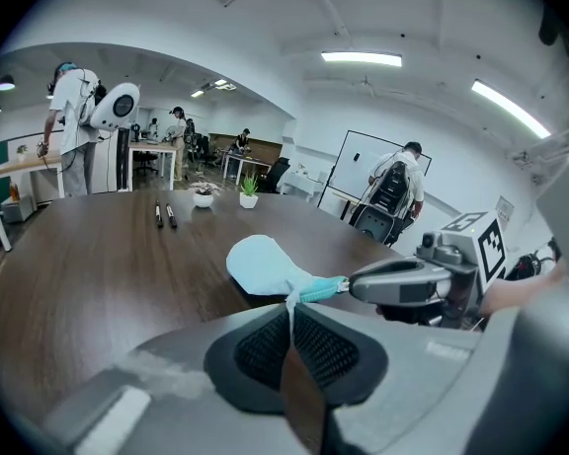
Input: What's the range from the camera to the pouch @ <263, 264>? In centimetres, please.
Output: 22.5 centimetres or so.
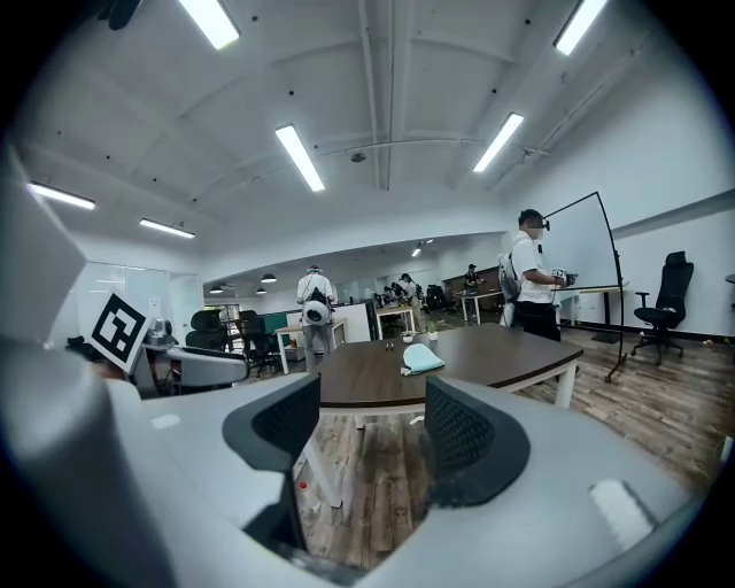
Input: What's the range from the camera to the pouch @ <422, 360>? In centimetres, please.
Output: 73.1 centimetres or so.
